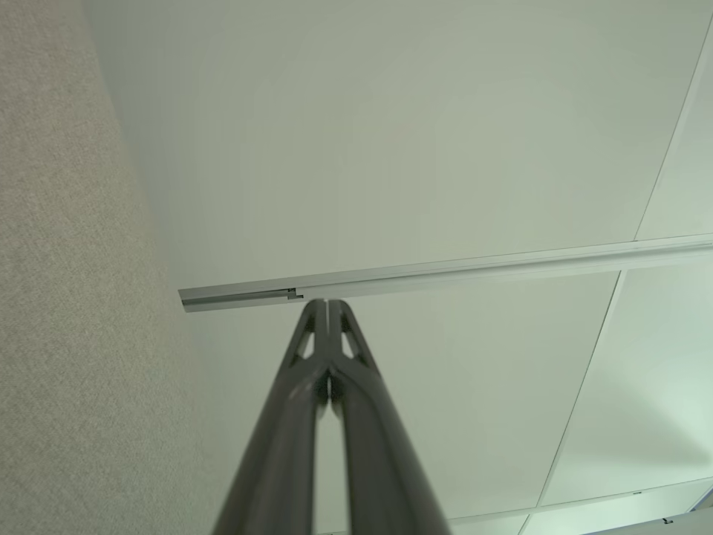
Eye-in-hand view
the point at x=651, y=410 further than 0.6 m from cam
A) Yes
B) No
A) Yes
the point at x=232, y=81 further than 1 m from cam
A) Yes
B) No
B) No
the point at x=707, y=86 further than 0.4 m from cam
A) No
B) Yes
B) Yes
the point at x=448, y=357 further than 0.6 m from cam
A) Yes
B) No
A) Yes
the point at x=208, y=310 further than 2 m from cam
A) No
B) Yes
A) No
